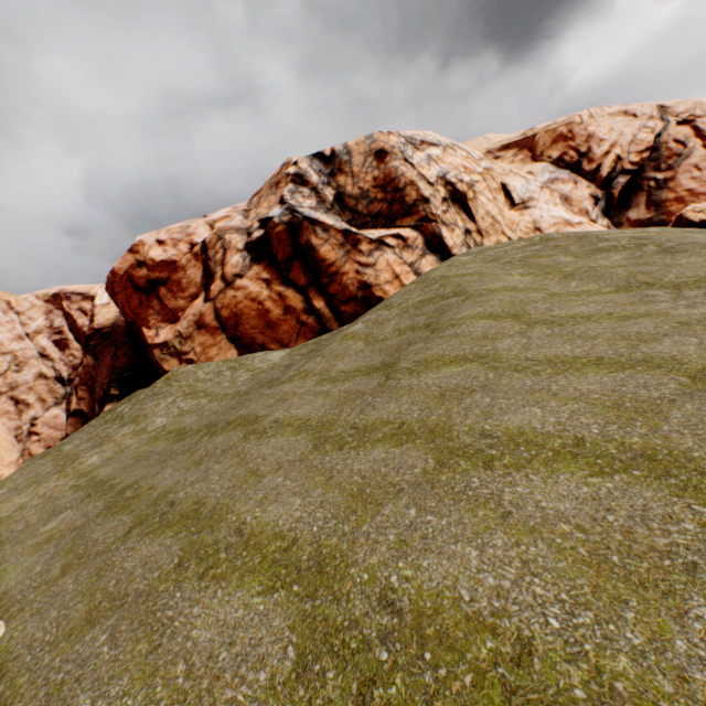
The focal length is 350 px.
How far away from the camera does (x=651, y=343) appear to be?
725cm

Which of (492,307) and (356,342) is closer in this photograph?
(492,307)

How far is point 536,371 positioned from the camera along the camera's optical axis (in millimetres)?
7359

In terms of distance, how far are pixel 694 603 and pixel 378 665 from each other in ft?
8.37

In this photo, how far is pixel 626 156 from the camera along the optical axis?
3500cm

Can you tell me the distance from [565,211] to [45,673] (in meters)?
40.1

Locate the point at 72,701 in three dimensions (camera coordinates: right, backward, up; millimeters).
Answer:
(-2990, -3760, -3707)

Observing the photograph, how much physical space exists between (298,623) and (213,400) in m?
15.9

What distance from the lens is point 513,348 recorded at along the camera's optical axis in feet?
28.8

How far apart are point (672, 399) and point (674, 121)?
4780 cm

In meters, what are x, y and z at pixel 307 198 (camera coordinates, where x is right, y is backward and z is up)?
(-3.24, -25.00, 10.98)

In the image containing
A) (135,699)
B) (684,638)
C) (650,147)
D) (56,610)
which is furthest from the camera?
(650,147)

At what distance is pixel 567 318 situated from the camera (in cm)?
984

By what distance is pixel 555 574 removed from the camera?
3268mm

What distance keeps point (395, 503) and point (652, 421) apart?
12.4 feet

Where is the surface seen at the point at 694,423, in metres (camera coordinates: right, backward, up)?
(4.50, -4.65, -0.92)

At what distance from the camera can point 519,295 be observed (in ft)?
42.0

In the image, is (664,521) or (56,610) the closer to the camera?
(664,521)

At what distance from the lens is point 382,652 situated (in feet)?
10.1

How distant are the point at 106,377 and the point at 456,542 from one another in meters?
33.8

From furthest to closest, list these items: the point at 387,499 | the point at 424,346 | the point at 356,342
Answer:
the point at 356,342
the point at 424,346
the point at 387,499

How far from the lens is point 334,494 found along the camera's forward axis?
5.61m

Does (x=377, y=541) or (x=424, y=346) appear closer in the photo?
(x=377, y=541)
